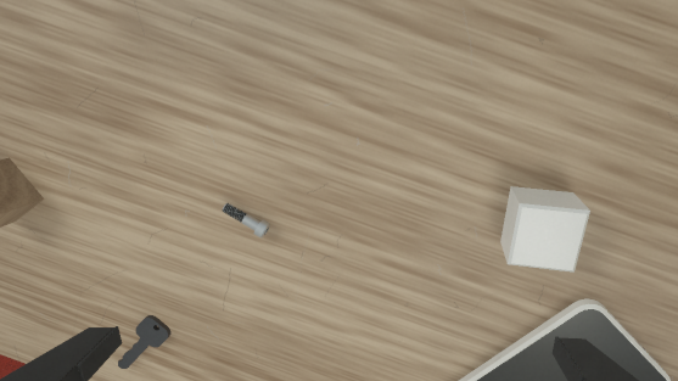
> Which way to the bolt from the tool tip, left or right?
left
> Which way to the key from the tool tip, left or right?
left
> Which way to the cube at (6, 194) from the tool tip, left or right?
left
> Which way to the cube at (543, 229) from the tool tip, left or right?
right
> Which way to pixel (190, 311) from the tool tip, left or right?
left
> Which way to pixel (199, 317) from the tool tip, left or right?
left
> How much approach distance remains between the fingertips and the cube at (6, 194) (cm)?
13.4 centimetres
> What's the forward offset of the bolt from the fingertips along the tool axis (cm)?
12.6 centimetres
